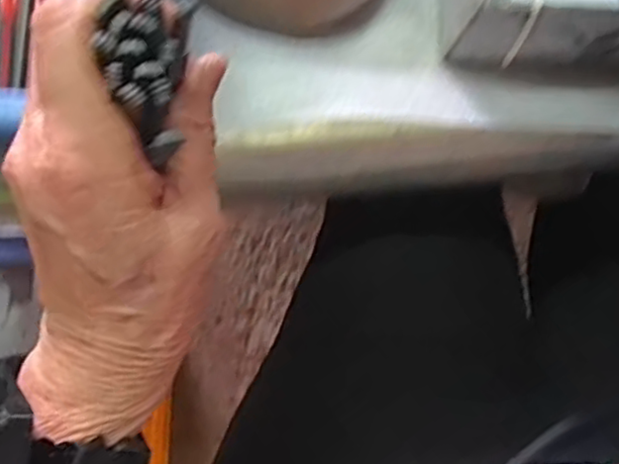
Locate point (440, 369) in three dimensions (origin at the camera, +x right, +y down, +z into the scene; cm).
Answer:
(8.2, 8.8, 44.9)

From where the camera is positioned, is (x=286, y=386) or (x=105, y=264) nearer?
(x=105, y=264)

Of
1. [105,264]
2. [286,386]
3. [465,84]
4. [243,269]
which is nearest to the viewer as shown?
[105,264]

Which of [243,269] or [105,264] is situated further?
[243,269]

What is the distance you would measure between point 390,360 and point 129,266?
0.290 m

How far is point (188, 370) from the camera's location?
2.781 feet

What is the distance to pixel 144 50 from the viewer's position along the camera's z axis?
175 mm

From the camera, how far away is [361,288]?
45.5 cm

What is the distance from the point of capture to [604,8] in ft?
0.996

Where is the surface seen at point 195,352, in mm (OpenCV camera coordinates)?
(-146, 153, 856)

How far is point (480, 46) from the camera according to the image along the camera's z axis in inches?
13.39

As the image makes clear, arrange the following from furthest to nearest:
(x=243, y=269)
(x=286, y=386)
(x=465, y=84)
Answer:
1. (x=243, y=269)
2. (x=286, y=386)
3. (x=465, y=84)

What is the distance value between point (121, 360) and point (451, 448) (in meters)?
0.299

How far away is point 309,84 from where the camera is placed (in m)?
0.329

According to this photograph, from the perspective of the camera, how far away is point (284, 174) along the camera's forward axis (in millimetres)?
352

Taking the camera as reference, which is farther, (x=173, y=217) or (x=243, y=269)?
(x=243, y=269)

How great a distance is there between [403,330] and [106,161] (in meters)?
0.305

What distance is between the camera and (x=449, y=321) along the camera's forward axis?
44.7 cm

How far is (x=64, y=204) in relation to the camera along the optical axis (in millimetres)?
183

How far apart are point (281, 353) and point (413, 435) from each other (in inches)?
3.91

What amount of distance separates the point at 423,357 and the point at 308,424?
0.285 ft

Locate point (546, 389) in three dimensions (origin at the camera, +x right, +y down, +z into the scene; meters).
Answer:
(0.142, 0.096, 0.432)

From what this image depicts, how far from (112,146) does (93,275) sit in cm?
3.7
